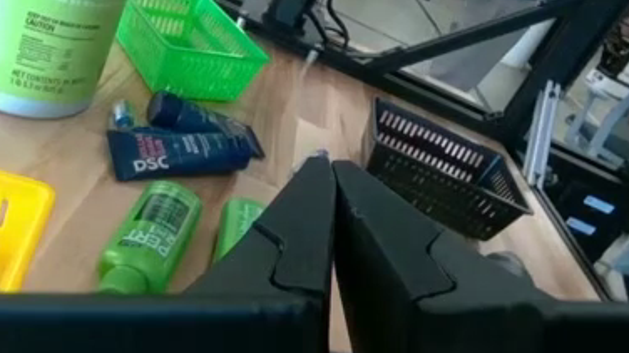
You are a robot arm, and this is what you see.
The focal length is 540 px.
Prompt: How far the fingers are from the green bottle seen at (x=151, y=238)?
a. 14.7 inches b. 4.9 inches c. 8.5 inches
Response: c.

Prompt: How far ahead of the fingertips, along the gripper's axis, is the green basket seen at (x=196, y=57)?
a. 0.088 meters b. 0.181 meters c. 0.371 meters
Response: c.

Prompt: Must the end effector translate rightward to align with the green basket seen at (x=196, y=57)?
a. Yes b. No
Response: b.

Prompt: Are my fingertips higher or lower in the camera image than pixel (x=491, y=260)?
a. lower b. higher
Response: b.

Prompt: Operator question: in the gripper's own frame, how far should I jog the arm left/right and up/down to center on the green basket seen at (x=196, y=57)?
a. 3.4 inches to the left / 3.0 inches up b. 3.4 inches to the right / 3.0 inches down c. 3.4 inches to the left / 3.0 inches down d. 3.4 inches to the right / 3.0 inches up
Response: c.

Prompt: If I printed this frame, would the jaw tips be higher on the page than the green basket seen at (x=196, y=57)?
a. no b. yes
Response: a.

